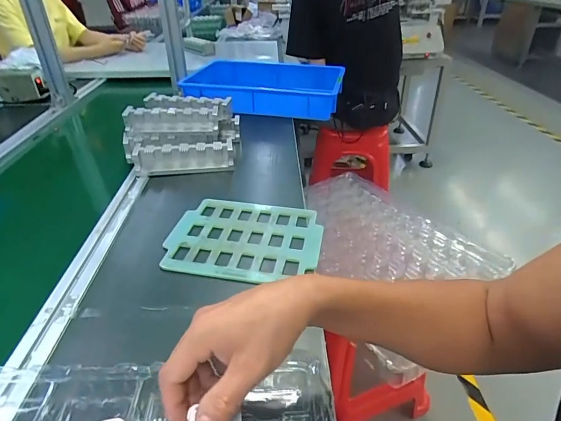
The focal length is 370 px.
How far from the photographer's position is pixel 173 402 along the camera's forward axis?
10.88 inches

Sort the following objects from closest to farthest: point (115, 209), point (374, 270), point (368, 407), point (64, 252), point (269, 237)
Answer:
point (269, 237), point (115, 209), point (374, 270), point (368, 407), point (64, 252)

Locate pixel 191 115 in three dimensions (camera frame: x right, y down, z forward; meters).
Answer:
(-0.189, -0.200, 0.792)

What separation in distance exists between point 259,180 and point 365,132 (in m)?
0.83

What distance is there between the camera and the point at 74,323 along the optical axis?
0.44m

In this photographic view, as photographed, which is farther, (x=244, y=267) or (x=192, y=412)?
(x=244, y=267)

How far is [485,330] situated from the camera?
0.35 meters

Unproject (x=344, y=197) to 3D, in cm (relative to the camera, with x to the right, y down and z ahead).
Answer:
(17.6, -3.7, 102.5)

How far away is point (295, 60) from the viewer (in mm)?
1440

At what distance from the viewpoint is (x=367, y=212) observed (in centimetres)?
96.0

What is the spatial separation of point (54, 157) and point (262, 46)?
4.019 feet

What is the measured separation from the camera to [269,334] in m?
0.28

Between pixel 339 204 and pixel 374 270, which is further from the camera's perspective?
pixel 339 204

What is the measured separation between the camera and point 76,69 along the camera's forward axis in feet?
4.40

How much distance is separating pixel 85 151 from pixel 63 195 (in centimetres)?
15.8

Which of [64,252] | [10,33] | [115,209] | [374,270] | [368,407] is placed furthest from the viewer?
[10,33]

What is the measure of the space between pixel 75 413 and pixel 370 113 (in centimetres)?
139.3

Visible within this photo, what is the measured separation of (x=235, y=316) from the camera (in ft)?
0.94

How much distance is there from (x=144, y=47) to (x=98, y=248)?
1433mm

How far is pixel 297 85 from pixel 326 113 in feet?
1.04

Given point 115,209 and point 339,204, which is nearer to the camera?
point 115,209

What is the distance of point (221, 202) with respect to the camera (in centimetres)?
64.6

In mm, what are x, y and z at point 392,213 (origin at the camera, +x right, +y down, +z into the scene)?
(292, 7, 971)
